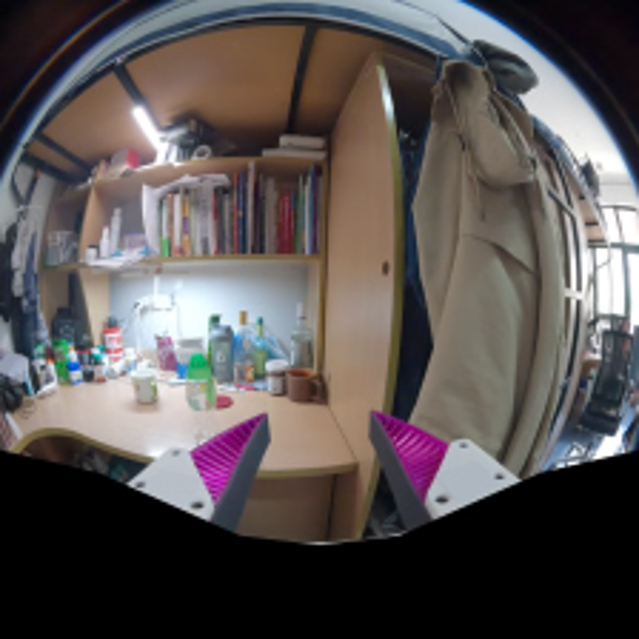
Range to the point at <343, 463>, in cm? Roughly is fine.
around 47 centimeters
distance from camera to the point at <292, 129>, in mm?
around 732 millimeters
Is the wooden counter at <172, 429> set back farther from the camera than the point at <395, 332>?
yes
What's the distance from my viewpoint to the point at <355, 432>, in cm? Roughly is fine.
around 51 centimeters
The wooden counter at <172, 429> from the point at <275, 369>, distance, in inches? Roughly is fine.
around 15 inches
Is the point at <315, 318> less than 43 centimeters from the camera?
no
